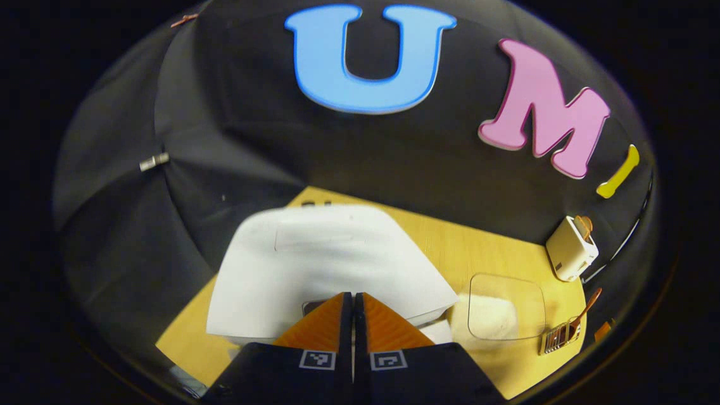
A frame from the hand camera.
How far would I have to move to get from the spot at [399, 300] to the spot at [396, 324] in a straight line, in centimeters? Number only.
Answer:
9.4
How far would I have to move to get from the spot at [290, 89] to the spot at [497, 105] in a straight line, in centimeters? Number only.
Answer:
44.4
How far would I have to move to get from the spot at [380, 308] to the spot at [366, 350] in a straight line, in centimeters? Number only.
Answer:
4.8
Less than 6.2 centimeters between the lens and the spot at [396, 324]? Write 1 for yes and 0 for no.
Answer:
0
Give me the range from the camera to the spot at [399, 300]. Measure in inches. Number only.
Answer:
7.2
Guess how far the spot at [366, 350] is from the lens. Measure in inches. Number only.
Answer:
2.9
